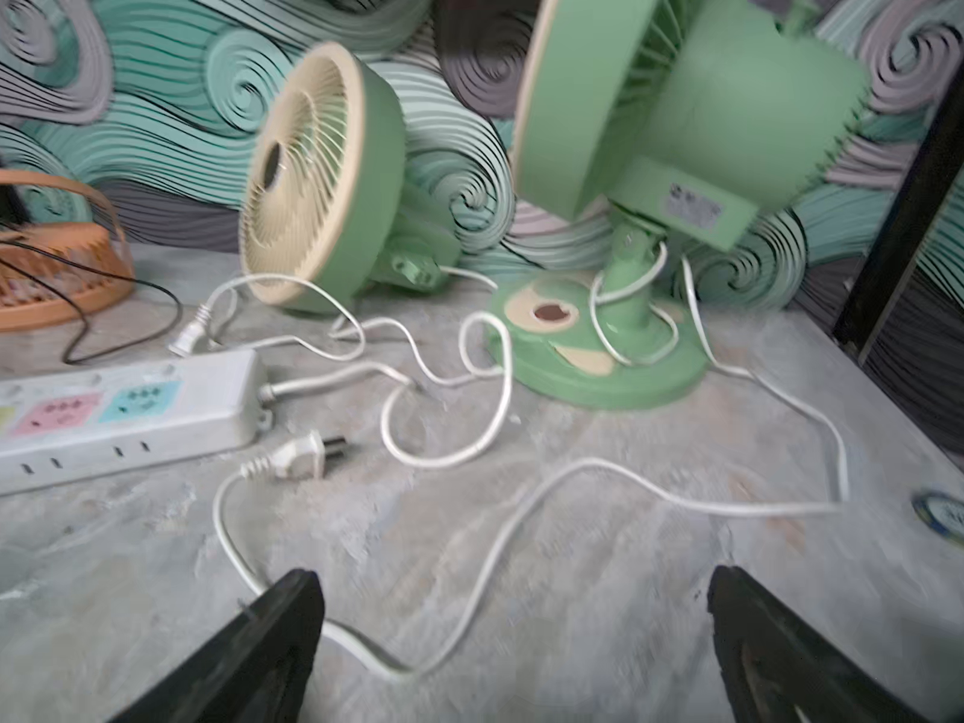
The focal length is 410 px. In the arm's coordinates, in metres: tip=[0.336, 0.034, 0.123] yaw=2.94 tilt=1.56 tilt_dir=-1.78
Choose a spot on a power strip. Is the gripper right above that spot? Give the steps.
Power strip: at (81, 419)
Going straight down, the gripper lands: below the image
Error right in the image ≈ -0.272 m
Error up in the image ≈ 0.152 m
Image right, in the arm's axes = (cos(yaw), sin(yaw)) = (cos(2.94), sin(2.94)) = (-0.980, 0.200)
Image up, in the arm's axes = (-sin(yaw), cos(yaw)) = (-0.200, -0.980)
Move = error right × image right + error up × image up = -0.272 × (-0.980, 0.200) + 0.152 × (-0.200, -0.980) = (0.236, -0.203) m
New position = tip + move = (0.336, 0.034) + (0.236, -0.203) = (0.572, -0.169) m
Length of the move = √(0.236² + (-0.203)²) = 0.311 m
Lined up (within 0.02 m)? 0.311 ≥ 0.02, so no
